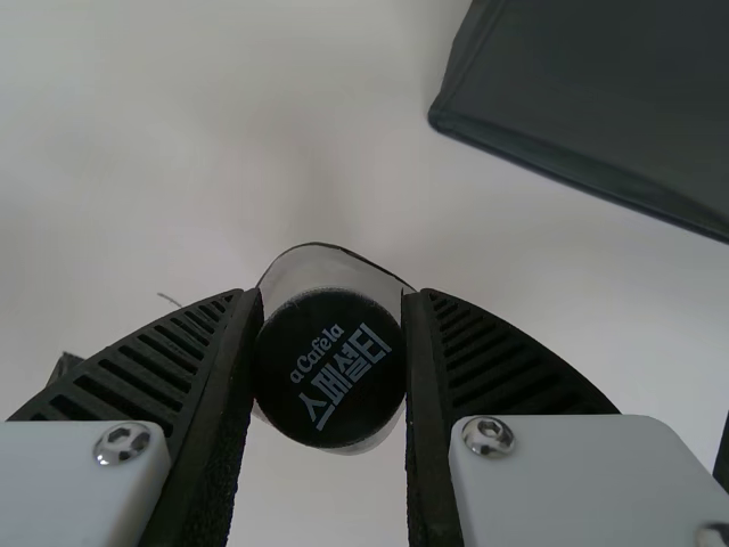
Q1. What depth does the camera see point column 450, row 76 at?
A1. 28.1 cm

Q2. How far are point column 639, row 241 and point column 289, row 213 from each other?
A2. 26.0 cm

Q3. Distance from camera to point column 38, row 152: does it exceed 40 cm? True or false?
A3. False

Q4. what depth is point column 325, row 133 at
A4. 31.8 cm

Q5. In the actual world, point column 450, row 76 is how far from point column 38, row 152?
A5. 27.7 cm

